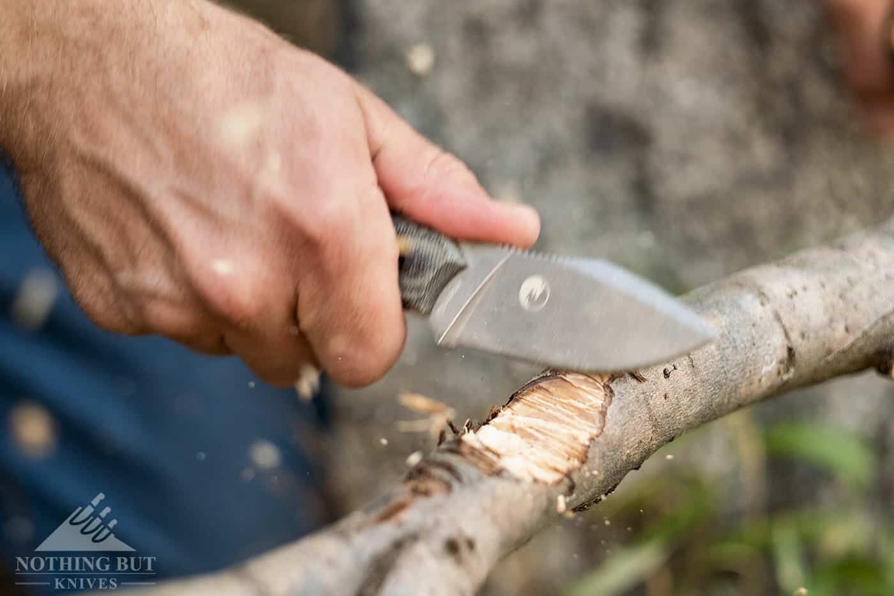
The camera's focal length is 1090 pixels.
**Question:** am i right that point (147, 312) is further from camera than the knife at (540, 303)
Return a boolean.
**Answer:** True

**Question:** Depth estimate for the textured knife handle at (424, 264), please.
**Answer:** 32.6 cm.

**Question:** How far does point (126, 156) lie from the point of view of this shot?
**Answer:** 33.6 cm.

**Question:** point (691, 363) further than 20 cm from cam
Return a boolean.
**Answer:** True

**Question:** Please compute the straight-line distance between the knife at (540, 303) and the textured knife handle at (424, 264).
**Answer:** 4.1 cm.

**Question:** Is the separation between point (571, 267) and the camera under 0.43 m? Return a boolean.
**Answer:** True

